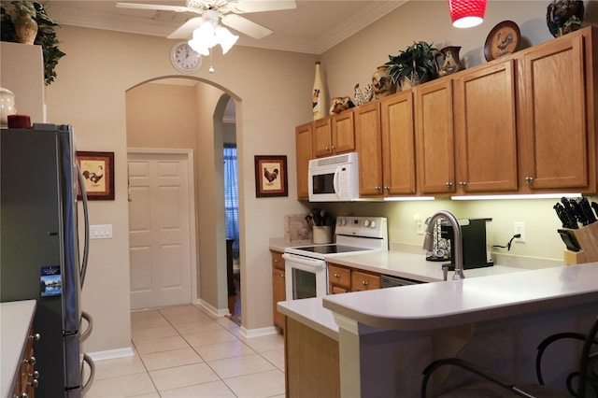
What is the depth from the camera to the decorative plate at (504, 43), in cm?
273.4
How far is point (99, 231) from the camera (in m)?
4.00
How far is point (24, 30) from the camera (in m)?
2.83
